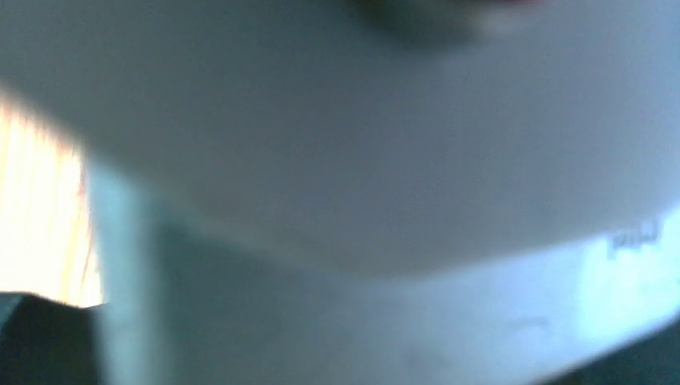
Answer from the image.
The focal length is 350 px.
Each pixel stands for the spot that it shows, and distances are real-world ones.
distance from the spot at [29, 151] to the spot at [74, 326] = 21.9 cm
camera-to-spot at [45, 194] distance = 19.6 cm
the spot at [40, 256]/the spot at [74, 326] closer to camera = the spot at [74, 326]
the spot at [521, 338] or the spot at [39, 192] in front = the spot at [521, 338]
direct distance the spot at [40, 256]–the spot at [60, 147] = 6.3 cm
